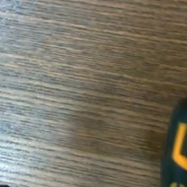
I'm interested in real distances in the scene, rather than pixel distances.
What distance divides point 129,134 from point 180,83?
2.8 centimetres

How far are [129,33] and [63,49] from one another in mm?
25

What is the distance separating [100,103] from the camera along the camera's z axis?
0.113m

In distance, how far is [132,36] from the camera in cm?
10.3

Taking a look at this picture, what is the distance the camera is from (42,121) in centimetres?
12.1

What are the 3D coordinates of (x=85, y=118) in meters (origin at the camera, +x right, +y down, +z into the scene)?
(-0.002, 0.010, 0.116)

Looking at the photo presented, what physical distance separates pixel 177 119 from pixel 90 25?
0.045 meters

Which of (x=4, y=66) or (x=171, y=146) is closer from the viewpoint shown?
(x=171, y=146)

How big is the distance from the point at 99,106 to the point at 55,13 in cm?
3.7

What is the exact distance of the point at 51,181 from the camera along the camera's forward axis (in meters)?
0.128

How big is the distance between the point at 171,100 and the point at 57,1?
0.054 meters

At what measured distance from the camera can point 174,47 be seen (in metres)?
0.100

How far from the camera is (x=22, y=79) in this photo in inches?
4.66

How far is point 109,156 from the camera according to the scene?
0.389 ft

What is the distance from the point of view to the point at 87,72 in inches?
4.38

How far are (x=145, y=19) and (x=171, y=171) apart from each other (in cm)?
5.2

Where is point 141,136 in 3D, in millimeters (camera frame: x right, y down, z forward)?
(19, 17, 113)

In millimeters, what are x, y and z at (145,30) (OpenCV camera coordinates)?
(19, -22, 102)

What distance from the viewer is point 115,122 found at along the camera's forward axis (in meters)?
0.114
